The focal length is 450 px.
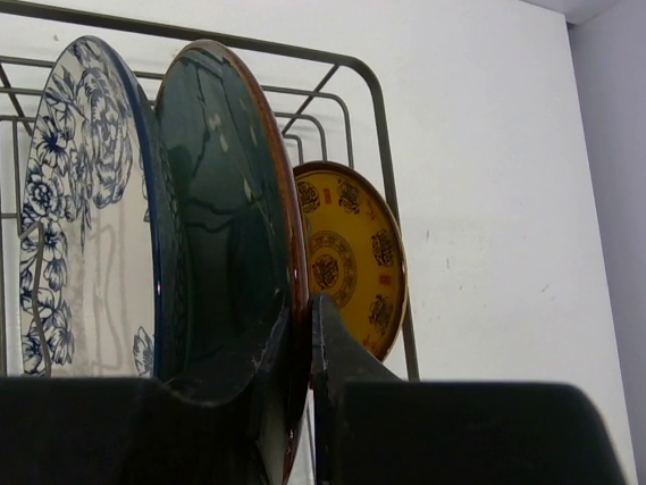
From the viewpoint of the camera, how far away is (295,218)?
13.4 centimetres

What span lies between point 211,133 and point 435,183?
0.331 meters

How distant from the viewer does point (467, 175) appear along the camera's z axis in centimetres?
48.1

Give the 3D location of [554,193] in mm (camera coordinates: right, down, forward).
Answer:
(285, -60, 547)

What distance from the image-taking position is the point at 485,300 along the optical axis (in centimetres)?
46.9

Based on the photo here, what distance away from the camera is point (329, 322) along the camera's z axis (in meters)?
0.112

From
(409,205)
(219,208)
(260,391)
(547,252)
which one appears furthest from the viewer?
(547,252)

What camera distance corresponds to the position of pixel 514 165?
520 millimetres

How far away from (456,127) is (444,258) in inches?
5.75

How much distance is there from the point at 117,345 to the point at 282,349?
11.1 cm

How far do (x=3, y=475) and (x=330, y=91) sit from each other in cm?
41.6

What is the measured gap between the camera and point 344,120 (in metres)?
0.415

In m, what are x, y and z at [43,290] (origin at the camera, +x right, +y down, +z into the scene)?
(-0.172, 0.029, 0.270)

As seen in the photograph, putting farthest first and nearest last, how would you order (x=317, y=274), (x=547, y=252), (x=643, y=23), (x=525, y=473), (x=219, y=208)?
(x=643, y=23) > (x=547, y=252) > (x=317, y=274) > (x=219, y=208) > (x=525, y=473)

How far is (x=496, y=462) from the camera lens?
1.18 inches

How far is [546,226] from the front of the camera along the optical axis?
1.745 ft

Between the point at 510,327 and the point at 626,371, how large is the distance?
250mm

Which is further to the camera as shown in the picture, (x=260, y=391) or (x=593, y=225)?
(x=593, y=225)

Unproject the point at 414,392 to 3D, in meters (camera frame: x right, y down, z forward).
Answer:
(0.007, 0.011, 0.033)

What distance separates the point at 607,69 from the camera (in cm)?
60.9

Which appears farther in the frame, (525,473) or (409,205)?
(409,205)

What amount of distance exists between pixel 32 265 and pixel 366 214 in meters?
0.210

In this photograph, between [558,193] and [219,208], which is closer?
[219,208]
